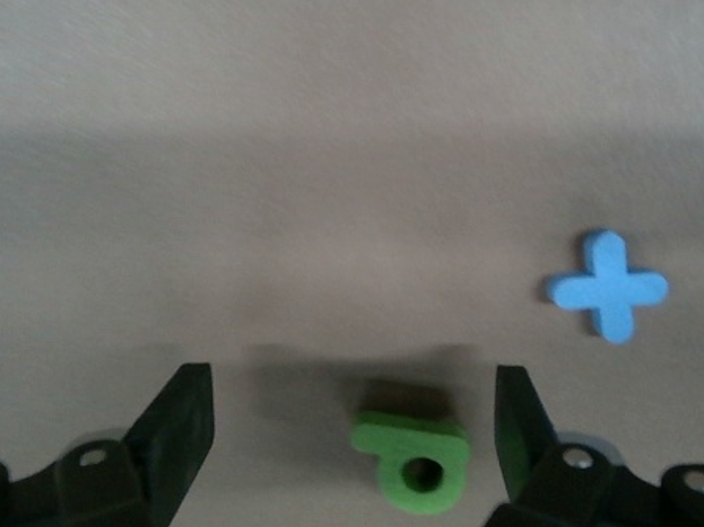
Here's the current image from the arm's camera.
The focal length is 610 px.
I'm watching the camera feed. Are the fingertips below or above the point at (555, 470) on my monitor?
above

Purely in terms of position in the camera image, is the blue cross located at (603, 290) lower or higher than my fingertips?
higher

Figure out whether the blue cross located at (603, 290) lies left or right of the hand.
right

